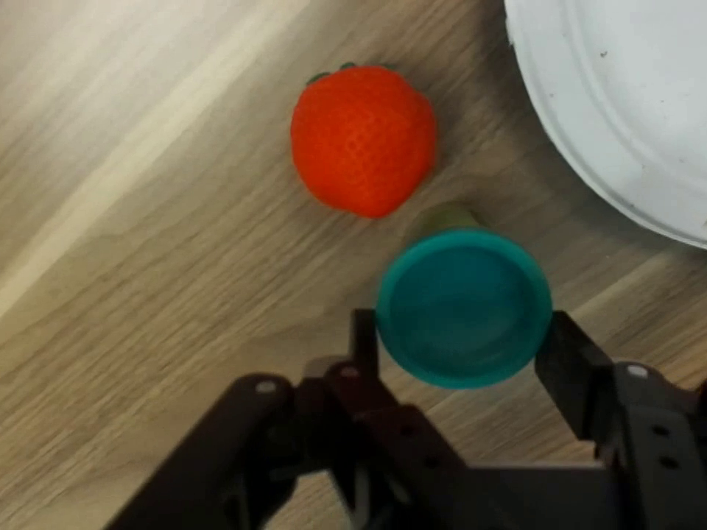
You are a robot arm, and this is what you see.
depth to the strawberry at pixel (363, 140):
15 cm
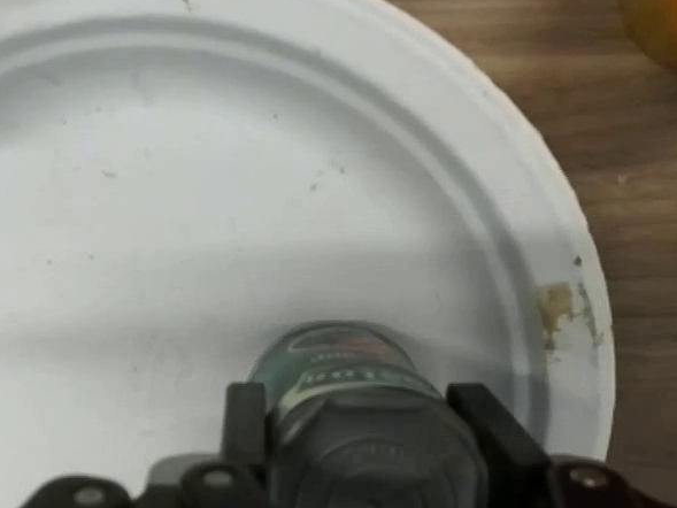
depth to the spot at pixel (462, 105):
19 cm
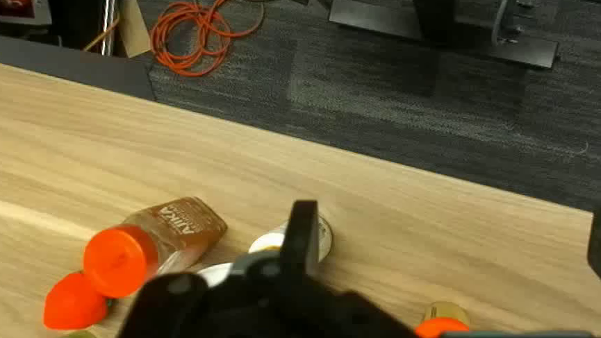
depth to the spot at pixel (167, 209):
38 cm
